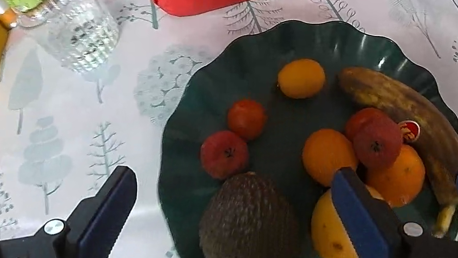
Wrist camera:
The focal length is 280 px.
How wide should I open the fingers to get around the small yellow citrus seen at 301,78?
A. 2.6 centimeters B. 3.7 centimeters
B. 3.7 centimeters
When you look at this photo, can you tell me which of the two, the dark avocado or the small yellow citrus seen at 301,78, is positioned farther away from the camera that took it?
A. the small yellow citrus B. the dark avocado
A. the small yellow citrus
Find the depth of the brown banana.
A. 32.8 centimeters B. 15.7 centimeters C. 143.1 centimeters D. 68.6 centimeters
B. 15.7 centimeters
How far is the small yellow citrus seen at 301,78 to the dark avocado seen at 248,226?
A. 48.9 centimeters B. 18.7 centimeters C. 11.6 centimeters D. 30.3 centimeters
C. 11.6 centimeters
